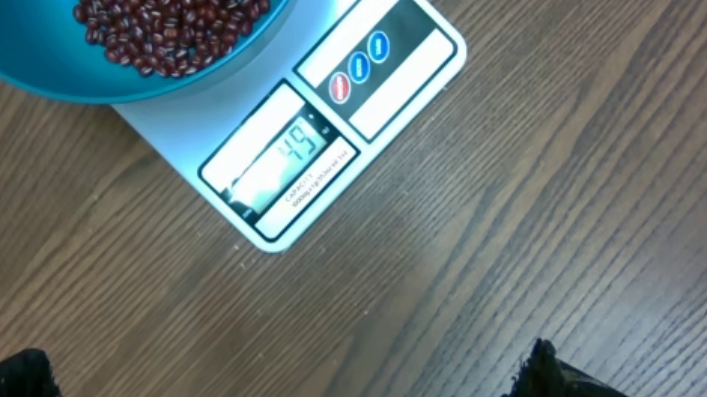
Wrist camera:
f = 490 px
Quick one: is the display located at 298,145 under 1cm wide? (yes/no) no
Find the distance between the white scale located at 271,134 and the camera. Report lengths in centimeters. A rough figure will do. approx. 25cm
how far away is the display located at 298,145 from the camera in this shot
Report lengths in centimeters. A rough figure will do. approx. 25cm
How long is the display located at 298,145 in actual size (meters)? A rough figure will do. approx. 0.05m
